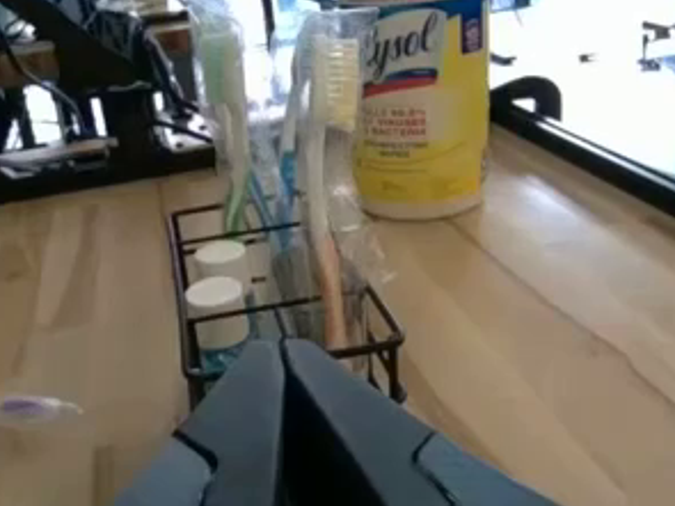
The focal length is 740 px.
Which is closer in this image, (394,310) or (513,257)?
(394,310)

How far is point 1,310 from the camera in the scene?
493mm

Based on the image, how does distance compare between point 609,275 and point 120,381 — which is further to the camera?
point 609,275

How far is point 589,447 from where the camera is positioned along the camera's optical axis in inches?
13.64

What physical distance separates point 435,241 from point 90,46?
1.084 ft

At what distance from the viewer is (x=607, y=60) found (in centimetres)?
396.4

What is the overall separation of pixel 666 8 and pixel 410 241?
418.2 centimetres

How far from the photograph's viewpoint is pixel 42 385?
40.7cm

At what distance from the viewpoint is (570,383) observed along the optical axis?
0.389 metres

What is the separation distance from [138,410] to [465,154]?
307mm

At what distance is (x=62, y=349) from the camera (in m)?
0.442

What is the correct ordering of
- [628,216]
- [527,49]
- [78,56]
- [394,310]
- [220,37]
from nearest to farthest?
[220,37] → [394,310] → [628,216] → [78,56] → [527,49]

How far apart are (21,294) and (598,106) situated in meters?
3.342

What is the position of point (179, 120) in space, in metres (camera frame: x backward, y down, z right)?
(-0.739, -0.134, -0.161)

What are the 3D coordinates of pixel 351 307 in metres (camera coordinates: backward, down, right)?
(-0.270, 0.020, 0.004)

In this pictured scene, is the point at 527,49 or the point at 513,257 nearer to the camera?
the point at 513,257

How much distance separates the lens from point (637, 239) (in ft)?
1.715

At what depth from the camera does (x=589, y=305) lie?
17.83 inches

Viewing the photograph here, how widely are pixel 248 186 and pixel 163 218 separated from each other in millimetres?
325

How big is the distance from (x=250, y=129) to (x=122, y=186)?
1.414ft

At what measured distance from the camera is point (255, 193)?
0.313m

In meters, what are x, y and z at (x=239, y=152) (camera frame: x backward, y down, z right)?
(-0.315, -0.043, -0.043)

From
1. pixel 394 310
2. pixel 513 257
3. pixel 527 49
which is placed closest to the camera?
pixel 394 310
